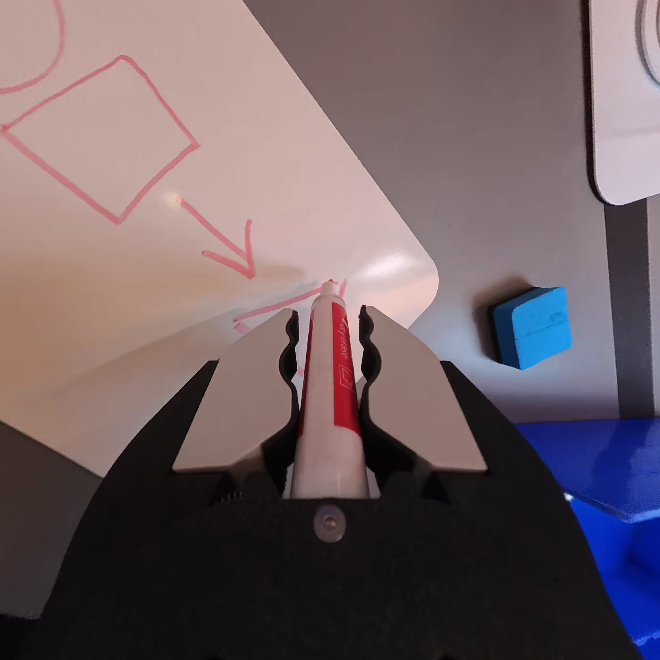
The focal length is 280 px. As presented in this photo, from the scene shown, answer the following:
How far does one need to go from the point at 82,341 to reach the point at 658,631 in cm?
52.7

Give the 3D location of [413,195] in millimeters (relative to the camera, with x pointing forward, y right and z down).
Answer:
(176, 53, -85)

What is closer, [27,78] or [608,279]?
[27,78]

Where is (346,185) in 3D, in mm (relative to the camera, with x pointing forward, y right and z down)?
(164, 10, -85)

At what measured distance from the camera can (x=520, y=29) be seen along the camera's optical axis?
6.91 inches

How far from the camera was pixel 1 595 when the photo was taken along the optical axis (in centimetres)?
15.3

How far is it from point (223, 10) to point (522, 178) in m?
0.203

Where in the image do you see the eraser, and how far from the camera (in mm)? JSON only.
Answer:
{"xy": [532, 326], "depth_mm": 194}

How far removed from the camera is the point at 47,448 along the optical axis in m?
0.147

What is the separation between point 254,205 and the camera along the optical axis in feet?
0.501

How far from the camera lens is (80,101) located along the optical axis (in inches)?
4.96

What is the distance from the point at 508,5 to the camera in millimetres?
171

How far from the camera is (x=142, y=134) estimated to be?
134mm

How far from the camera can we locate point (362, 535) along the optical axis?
48 millimetres

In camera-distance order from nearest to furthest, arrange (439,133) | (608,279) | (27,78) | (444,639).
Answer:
(444,639), (27,78), (439,133), (608,279)

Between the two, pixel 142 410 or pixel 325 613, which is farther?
pixel 142 410

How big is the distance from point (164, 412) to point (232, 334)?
89 mm

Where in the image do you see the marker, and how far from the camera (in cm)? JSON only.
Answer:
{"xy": [330, 385], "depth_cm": 8.1}

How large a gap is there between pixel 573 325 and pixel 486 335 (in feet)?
0.292
